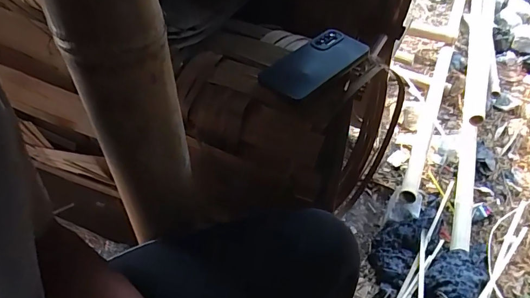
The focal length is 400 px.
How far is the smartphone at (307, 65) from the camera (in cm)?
54.5
